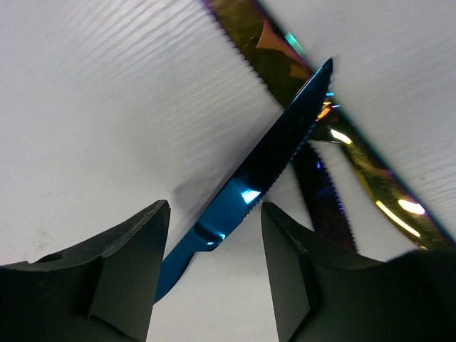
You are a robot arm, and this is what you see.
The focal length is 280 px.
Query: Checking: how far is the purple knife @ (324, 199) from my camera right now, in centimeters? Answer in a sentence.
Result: Seen from the camera, the purple knife @ (324, 199) lies at a depth of 13.9 centimeters.
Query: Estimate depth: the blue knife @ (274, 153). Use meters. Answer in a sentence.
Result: From where the picture was taken, the blue knife @ (274, 153) is about 0.129 meters away.
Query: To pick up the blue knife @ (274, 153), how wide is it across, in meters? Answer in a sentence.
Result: The breadth of the blue knife @ (274, 153) is about 0.019 meters.
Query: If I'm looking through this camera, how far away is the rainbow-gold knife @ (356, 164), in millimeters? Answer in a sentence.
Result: Measured from the camera, the rainbow-gold knife @ (356, 164) is 127 millimeters away.
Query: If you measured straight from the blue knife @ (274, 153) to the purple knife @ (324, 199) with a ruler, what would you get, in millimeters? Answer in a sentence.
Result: The distance from the blue knife @ (274, 153) to the purple knife @ (324, 199) is 36 millimeters.
